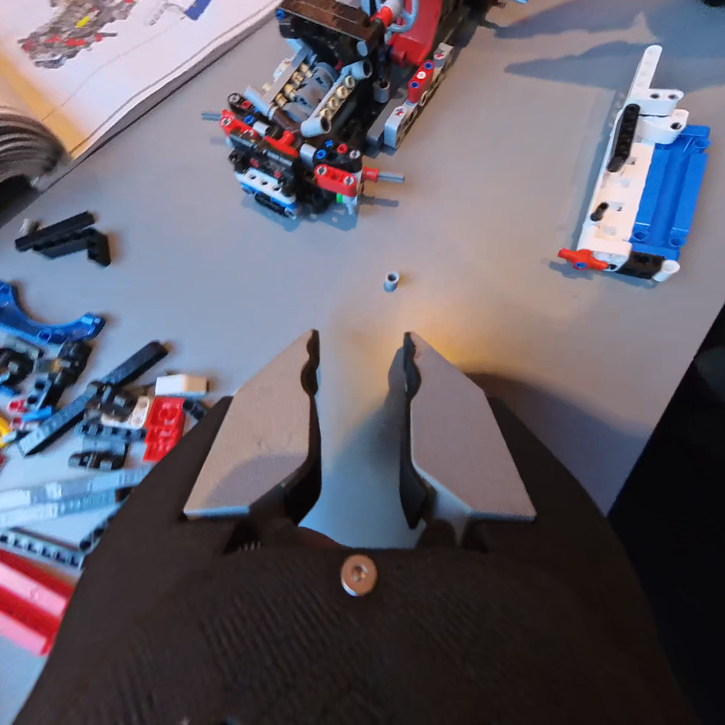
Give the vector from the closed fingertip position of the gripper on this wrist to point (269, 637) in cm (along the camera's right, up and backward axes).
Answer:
(-1.3, -5.4, 10.9)

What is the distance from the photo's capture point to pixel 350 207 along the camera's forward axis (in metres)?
0.17

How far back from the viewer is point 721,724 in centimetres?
13.9

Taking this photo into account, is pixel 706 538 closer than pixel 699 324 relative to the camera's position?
Yes

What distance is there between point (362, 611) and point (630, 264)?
0.20 m

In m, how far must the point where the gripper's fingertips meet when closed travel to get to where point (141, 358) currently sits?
0.12

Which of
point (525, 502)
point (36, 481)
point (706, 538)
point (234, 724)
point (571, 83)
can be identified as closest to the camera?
point (234, 724)

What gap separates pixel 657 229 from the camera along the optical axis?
0.17m

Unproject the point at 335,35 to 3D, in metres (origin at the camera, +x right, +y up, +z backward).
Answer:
(-0.014, 0.161, -0.150)

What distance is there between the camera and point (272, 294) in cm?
17.7

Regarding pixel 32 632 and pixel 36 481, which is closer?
pixel 32 632

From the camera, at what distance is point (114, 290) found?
181mm

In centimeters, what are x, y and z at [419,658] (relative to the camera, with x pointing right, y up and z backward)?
(0.8, -4.0, -4.1)

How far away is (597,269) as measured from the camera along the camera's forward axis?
0.16 meters

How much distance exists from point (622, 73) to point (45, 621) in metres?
0.44

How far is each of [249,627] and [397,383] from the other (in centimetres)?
12.7

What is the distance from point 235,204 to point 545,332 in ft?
0.65

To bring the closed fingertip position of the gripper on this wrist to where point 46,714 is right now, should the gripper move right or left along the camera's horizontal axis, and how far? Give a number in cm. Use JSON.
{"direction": "left", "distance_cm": 4.1}

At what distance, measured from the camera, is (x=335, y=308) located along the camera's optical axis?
173mm

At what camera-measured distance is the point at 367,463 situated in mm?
155

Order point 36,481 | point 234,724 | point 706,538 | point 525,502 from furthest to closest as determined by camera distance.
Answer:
point 36,481
point 706,538
point 525,502
point 234,724

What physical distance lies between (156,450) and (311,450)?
12.6cm

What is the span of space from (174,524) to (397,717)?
49 millimetres

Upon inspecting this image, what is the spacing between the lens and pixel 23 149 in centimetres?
17.8

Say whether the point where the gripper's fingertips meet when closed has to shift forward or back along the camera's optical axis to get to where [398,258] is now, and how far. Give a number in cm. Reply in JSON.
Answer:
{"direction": "forward", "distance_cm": 2.5}

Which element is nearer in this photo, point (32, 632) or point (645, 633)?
point (645, 633)

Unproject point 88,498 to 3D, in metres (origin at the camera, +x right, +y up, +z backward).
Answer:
(-0.136, -0.067, -0.151)
